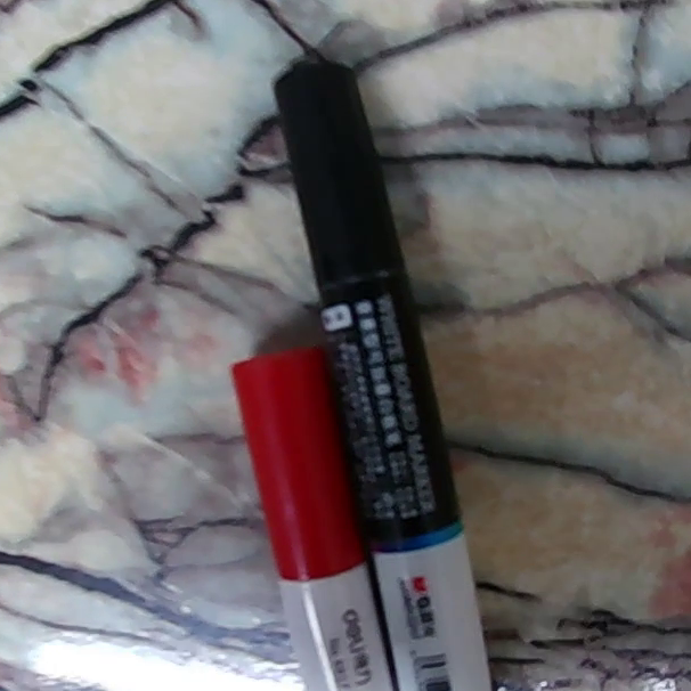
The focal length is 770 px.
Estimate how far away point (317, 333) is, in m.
0.137
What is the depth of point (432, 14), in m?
0.129
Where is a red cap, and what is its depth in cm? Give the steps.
Position in the image: (286, 399)
Opposite edges: (276, 354), (323, 577)
Span in the image = sqrt((323 - 276)^2 + (577 - 354)^2) = 228 px
Real span ≈ 3.7 cm
Depth = focal length * real span / span in the image = 770 * 3.7 / 228 = 12.5 cm
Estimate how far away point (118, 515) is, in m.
0.149
